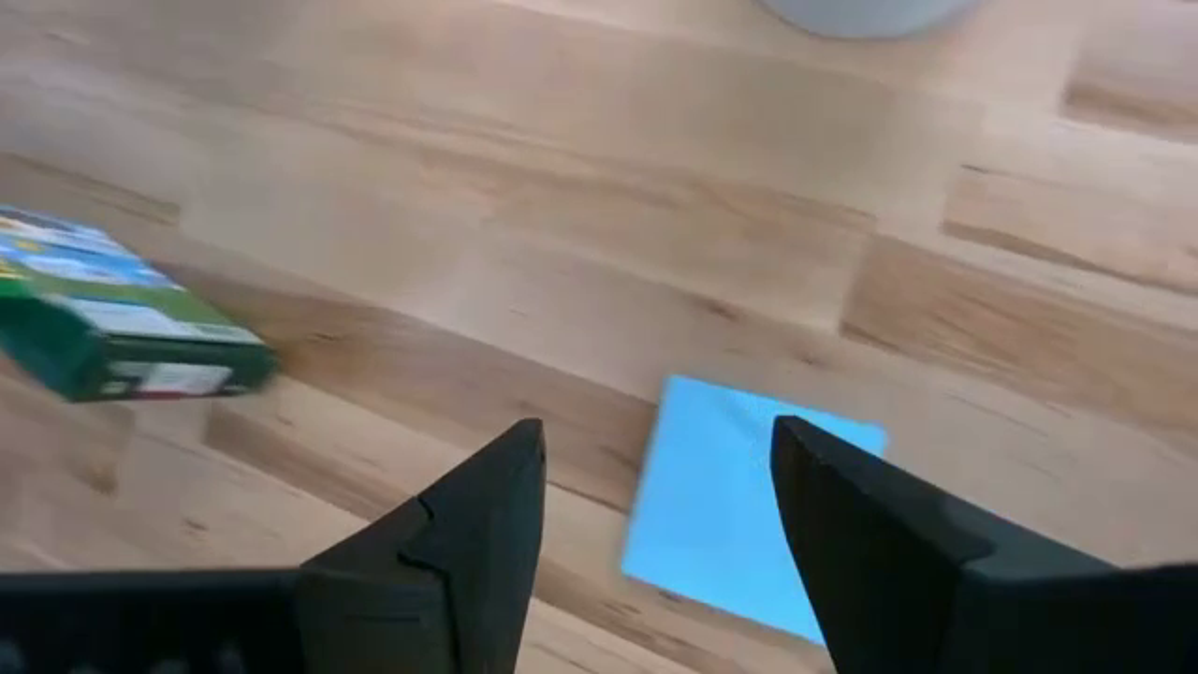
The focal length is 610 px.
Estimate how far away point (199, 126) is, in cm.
28.1
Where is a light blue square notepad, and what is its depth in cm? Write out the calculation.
Pixel: (704, 549)
Opposite edges: (716, 605), (779, 401)
Size in pixels = √((779 − 716)² + (605 − 401)²) = 214 px
Physical size ≈ 7.5 cm
Depth = focal length × physical size / size in pixels = 610 × 7.5 / 214 = 21.4 cm
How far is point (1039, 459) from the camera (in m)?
0.195
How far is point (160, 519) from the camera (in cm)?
28.0
